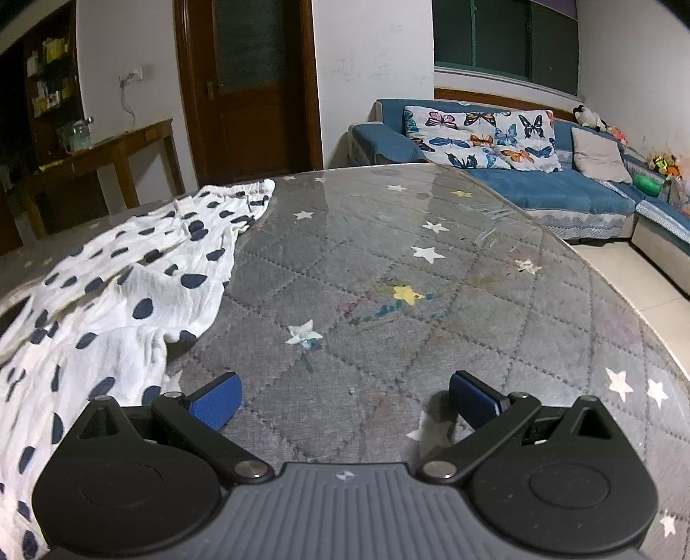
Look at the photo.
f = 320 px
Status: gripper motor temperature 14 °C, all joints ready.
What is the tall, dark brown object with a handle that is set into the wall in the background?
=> It is a door.
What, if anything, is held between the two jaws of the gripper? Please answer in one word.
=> Nothing
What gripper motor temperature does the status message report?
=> 14 °C
Of the spot at pixel (x=282, y=135) and the spot at pixel (x=402, y=424), which one is farther from the camera?
=> the spot at pixel (x=282, y=135)
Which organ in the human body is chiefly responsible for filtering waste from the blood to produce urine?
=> The kidney
0.8 metres — is the spot at pixel (x=399, y=44) closer than that to the camera?
=> no
I wonder if the spot near (x=538, y=181) is further away from the camera than the spot at pixel (x=422, y=301).
=> yes
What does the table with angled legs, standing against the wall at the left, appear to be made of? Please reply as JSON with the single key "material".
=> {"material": "wood"}
